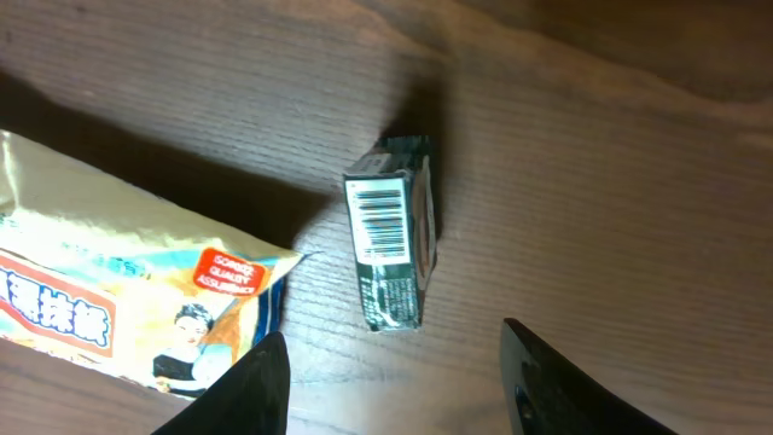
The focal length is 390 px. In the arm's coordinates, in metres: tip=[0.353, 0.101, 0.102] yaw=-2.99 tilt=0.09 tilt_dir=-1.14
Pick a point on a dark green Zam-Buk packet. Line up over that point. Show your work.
Dark green Zam-Buk packet: at (388, 189)
Going straight down, the gripper lands at: (386, 276)
Offset right in the picture ~ 0.001 m
Offset up in the picture ~ 0.031 m
Picture right, in the arm's axes = (cos(yaw), sin(yaw)) = (cos(-2.99), sin(-2.99)) = (-0.989, -0.151)
Picture up, in the arm's axes = (-sin(yaw), cos(yaw)) = (0.151, -0.989)
Move = offset right * picture right + offset up * picture up = 0.001 * (-0.989, -0.151) + 0.031 * (0.151, -0.989) = (0.004, -0.031) m
Target = tip + move = (0.353, 0.101) + (0.004, -0.031) = (0.357, 0.070) m
Distance to move = sqrt(0.004**2 + (-0.031)**2) = 0.031 m
Lined up before moving (within 0.02 m)? 0.031 >= 0.02, so no
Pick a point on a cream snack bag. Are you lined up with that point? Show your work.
Cream snack bag: at (135, 279)
Going straight down, the gripper lands at: (386, 276)
Offset right in the picture ~ -0.107 m
Offset up in the picture ~ -0.018 m
Picture right, in the arm's axes = (cos(yaw), sin(yaw)) = (cos(-2.99), sin(-2.99)) = (-0.989, -0.151)
Picture up, in the arm's axes = (-sin(yaw), cos(yaw)) = (0.151, -0.989)
Move = offset right * picture right + offset up * picture up = -0.107 * (-0.989, -0.151) + (-0.018) * (0.151, -0.989) = (0.103, 0.034) m
Target = tip + move = (0.353, 0.101) + (0.103, 0.034) = (0.456, 0.135) m
Distance to move = sqrt(0.103**2 + 0.034**2) = 0.108 m
Lined up (within 0.02 m)? 0.108 >= 0.02, so no
